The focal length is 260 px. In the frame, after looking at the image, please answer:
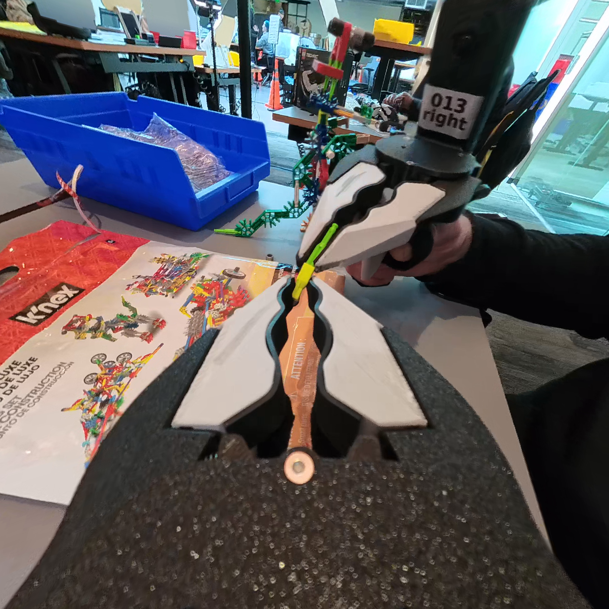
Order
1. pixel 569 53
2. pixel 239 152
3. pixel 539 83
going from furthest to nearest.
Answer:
pixel 569 53, pixel 539 83, pixel 239 152

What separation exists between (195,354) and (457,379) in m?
0.233

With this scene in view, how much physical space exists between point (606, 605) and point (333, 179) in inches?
13.56

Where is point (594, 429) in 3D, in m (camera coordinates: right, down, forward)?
(0.249, 0.107, 0.219)

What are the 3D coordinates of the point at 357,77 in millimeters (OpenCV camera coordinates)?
(975, -4141, 4663)

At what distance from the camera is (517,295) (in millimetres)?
280

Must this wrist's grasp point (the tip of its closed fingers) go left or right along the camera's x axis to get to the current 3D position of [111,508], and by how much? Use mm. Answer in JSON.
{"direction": "left", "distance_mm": 37}

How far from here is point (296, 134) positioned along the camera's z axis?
57.55 inches

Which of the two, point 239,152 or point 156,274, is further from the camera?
point 239,152

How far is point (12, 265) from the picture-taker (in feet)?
0.821

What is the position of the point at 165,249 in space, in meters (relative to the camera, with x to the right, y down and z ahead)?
(-0.165, -0.065, 0.303)

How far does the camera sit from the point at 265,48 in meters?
4.437

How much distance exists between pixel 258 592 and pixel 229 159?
1.738 ft

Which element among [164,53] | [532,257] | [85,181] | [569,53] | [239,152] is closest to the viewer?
[532,257]

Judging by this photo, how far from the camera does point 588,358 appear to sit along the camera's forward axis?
4.197 feet

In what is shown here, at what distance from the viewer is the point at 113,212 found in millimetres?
357

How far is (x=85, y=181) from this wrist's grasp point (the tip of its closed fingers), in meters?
0.388

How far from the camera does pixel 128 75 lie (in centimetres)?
234.5

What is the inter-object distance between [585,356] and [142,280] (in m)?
1.899

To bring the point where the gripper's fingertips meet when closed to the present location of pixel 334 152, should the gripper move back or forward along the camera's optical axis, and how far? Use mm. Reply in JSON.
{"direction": "forward", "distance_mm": 109}

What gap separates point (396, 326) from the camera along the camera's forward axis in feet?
0.878

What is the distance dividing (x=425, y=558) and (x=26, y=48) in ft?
9.079

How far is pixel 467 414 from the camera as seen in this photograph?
65 mm

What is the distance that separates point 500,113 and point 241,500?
79.55 inches

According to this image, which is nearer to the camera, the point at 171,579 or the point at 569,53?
the point at 171,579

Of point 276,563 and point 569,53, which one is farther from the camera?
point 569,53

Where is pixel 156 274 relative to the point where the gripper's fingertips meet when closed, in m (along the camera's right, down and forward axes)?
(-0.158, -0.016, 0.121)
